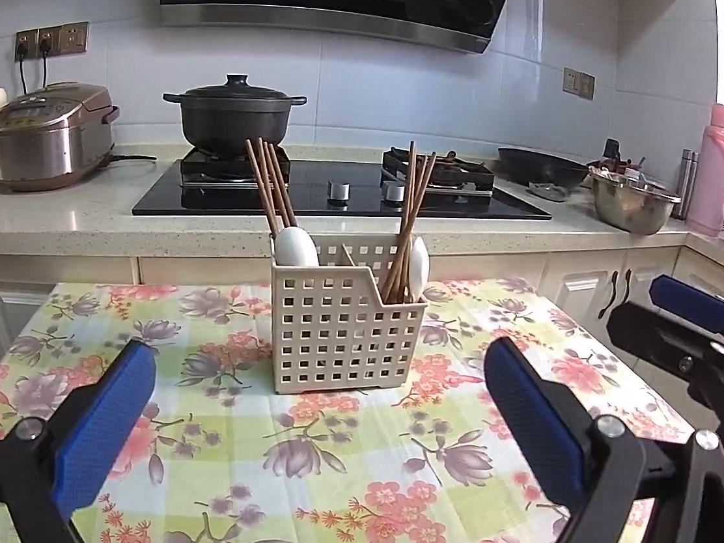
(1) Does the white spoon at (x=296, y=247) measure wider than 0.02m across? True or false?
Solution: True.
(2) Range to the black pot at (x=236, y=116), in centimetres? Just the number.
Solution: 70.7
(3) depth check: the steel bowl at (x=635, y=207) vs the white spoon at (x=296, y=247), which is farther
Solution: steel bowl
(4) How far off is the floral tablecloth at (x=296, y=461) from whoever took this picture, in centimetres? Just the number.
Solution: 30.4
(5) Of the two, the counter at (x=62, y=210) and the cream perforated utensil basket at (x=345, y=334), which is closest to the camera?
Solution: cream perforated utensil basket
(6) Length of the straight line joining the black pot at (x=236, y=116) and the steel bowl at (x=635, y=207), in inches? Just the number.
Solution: 34.0
